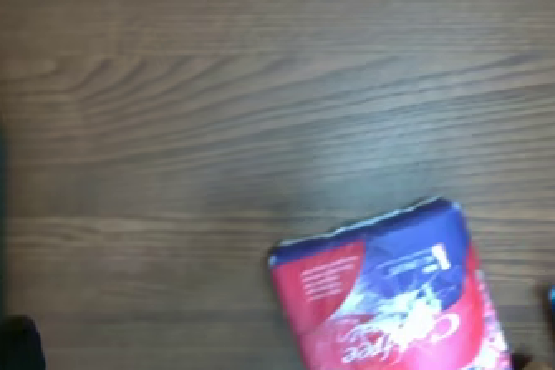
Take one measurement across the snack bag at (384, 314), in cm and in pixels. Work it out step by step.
Physical span ≈ 12.7 cm
Opposite edges: (299, 343), (483, 282)
Span in pixels = sqrt((483 - 299)^2 + (343 - 282)^2) = 194 px
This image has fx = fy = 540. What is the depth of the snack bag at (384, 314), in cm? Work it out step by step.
Depth = focal length * physical span / span in pixels = 540 * 12.7 / 194 = 35.4 cm
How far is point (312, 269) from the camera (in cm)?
35.3
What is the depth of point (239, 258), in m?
0.409
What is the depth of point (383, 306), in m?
0.347
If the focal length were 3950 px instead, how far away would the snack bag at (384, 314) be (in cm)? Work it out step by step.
Depth = focal length * physical span / span in pixels = 3950 * 12.7 / 194 = 258.6 cm
